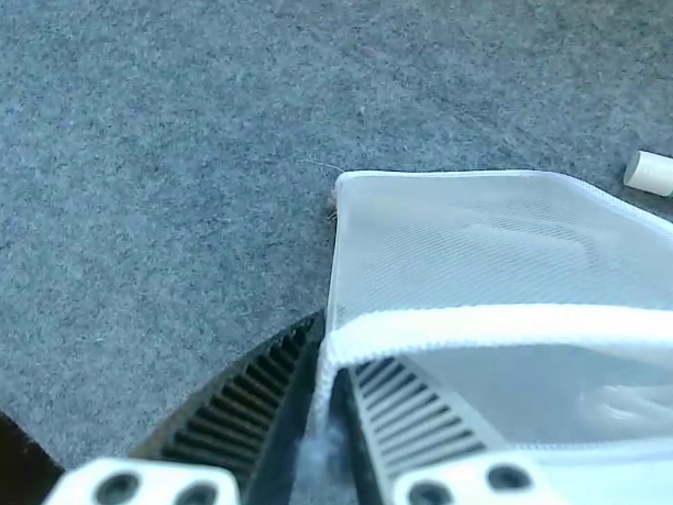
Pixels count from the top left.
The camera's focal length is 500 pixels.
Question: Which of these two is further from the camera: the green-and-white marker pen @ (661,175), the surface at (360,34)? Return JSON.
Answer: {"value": "surface at (360,34)"}

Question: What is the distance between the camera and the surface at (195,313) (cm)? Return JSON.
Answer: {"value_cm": 29.6}

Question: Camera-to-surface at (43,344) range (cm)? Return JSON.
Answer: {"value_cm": 30.2}

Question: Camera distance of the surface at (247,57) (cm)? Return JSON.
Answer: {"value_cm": 33.8}

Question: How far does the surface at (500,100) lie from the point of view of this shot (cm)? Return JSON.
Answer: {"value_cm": 30.7}

